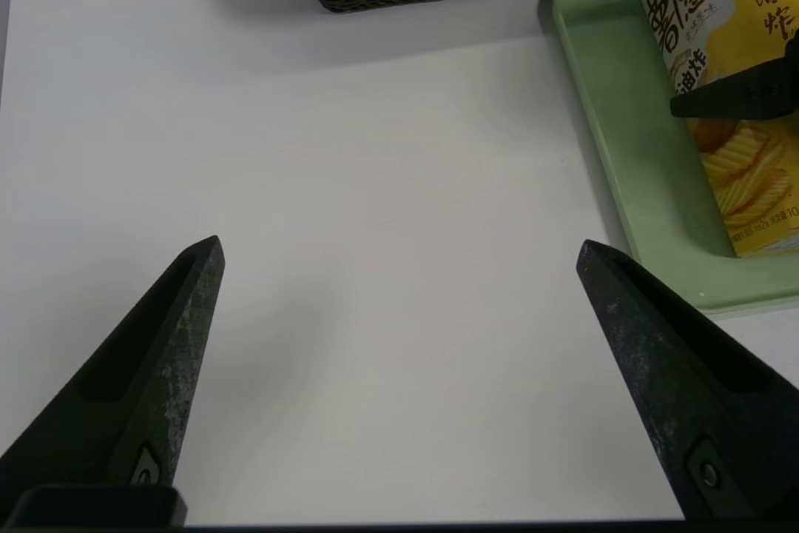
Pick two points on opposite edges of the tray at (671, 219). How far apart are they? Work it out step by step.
True size ≈ 23.0 cm
Edge pixels: (559, 33), (781, 305)
Size in pixels = √((781 − 559)² + (305 − 33)²) = 351 px
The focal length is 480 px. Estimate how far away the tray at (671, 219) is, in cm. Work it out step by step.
Distance = focal length × true size ÷ size in pixels = 480 × 23.0 ÷ 351 = 31.5 cm
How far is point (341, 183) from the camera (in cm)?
32.8
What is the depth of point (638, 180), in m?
0.31
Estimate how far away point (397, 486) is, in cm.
26.9
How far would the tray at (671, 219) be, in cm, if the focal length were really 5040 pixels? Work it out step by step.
Distance = focal length × true size ÷ size in pixels = 5040 × 23.0 ÷ 351 = 330.3 cm
